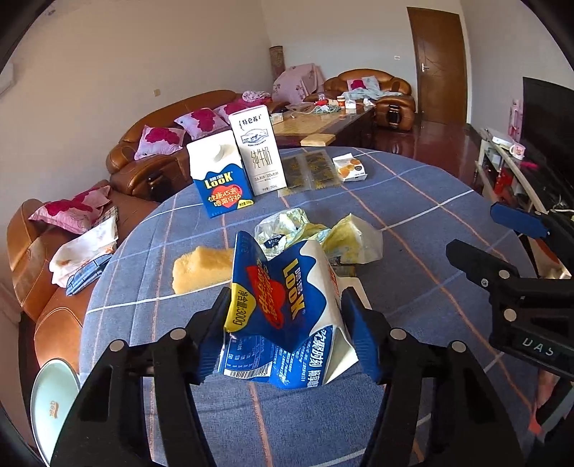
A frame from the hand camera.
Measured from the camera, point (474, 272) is 9 cm away.
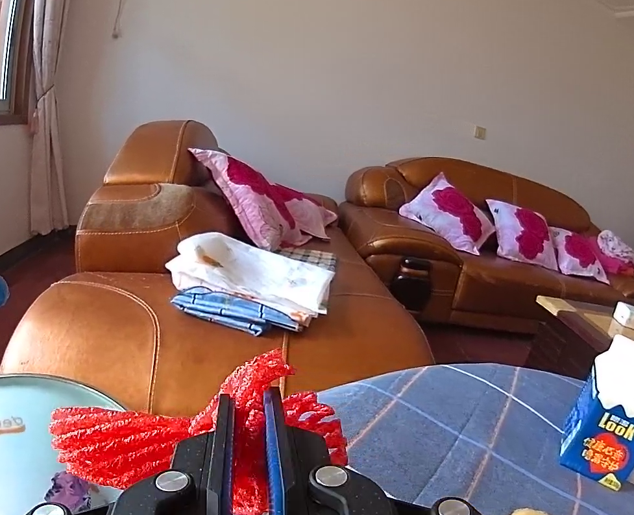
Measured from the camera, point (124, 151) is 134 cm away.
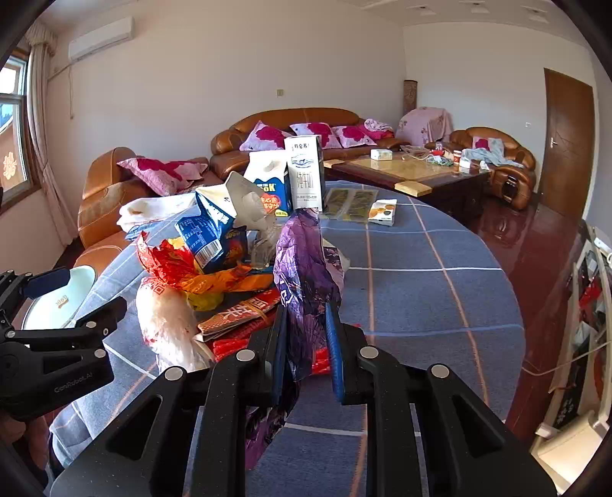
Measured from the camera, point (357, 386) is 6 cm away.
